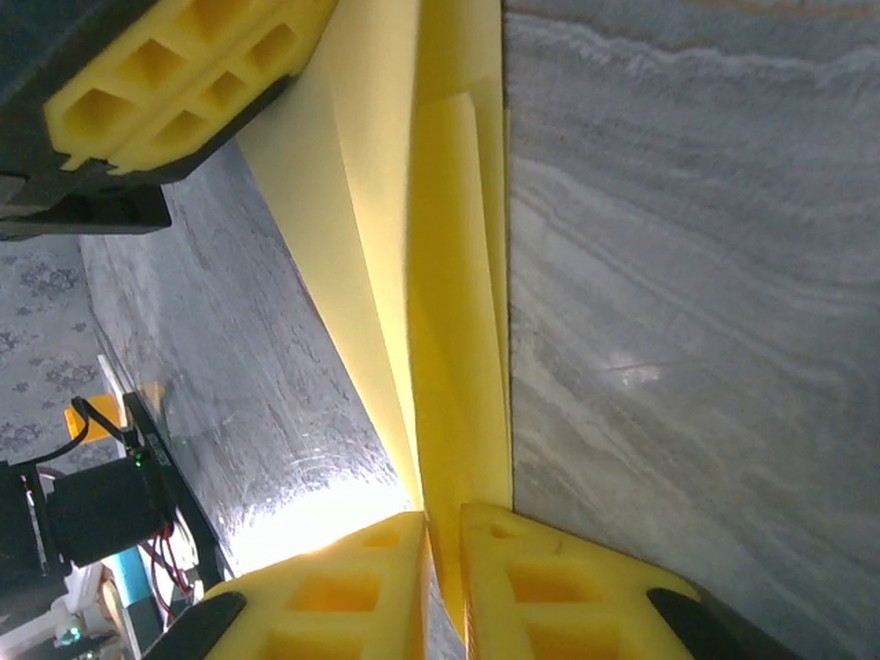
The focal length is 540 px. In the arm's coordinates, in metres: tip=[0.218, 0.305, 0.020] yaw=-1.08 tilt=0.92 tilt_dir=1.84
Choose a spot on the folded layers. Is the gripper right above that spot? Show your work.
Folded layers: pixel (447, 275)
Spot straight below the gripper: (452, 531)
Error right in the image ~ -0.004 m
Error up in the image ~ 0.044 m
Image right, in the arm's axes = (cos(yaw), sin(yaw)) = (cos(-1.08), sin(-1.08)) = (0.471, -0.882)
Image up, in the arm's axes = (-sin(yaw), cos(yaw)) = (0.882, 0.471)
Move = error right * image right + error up * image up = -0.004 * (0.471, -0.882) + 0.044 * (0.882, 0.471) = (0.037, 0.024) m
Target = tip + move = (0.218, 0.305) + (0.037, 0.024) = (0.255, 0.329) m
Length of the move = sqrt(0.037**2 + 0.024**2) = 0.044 m
Lined up (within 0.02 m)? 0.044 >= 0.02, so no
